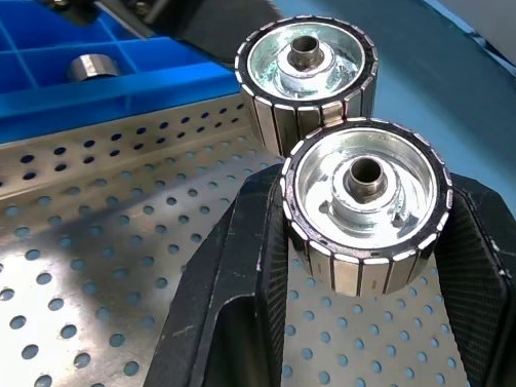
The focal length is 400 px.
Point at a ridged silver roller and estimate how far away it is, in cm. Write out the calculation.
Pixel: (365, 186)
Edges: (350, 119), (389, 292)
Apparent size = √((389 - 350)² + (292 - 119)²) = 177 px
Real size ≈ 3.8 cm
Depth = focal length · real size / apparent size = 400 · 3.8 / 177 = 8.6 cm
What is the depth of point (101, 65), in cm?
22.9
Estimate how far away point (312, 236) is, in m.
0.077
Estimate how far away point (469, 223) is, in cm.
7.3
